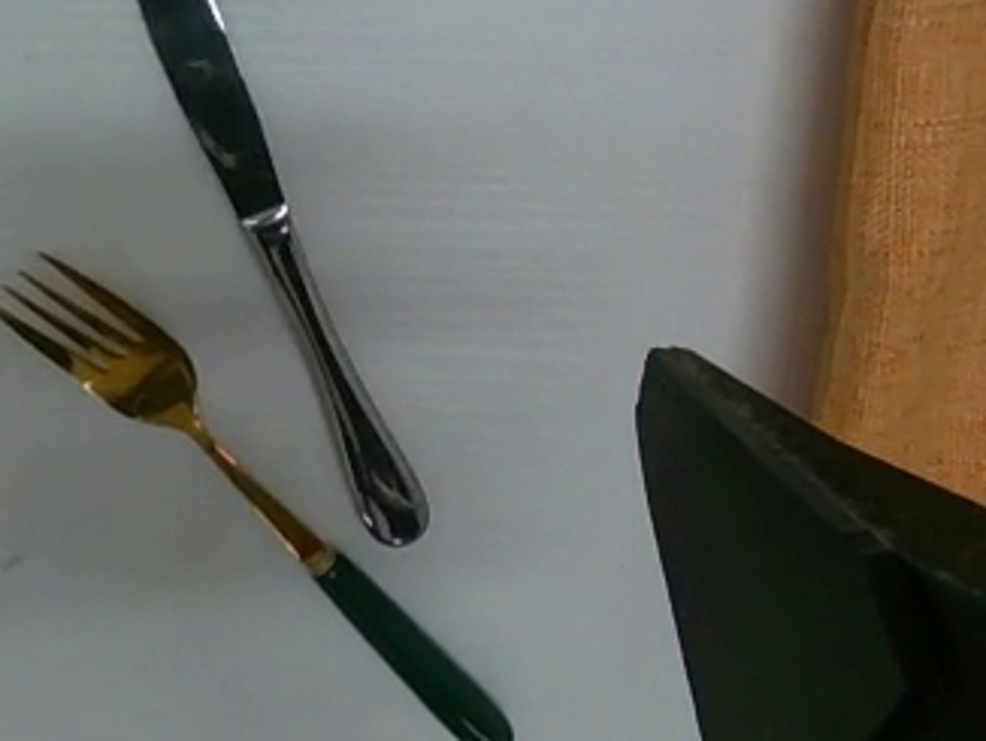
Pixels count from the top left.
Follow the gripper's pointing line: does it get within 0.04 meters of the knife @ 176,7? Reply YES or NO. NO
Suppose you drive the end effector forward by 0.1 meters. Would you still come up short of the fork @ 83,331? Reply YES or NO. NO
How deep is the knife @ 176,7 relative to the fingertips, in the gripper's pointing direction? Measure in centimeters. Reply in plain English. Projected onto the approach axis, the distance from the fingertips to the knife @ 176,7 comes to 12.6 centimeters.
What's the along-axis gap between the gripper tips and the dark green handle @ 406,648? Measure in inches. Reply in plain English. Measured along the approach axis, the fingertips are short of the dark green handle @ 406,648 by 1.4 inches.
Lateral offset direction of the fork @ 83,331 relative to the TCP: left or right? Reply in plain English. From the hand's current position, the fork @ 83,331 is to the left.
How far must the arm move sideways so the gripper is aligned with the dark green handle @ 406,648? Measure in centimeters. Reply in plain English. To line the gripper up with the dark green handle @ 406,648, it needs to move 2.1 centimeters to the right.
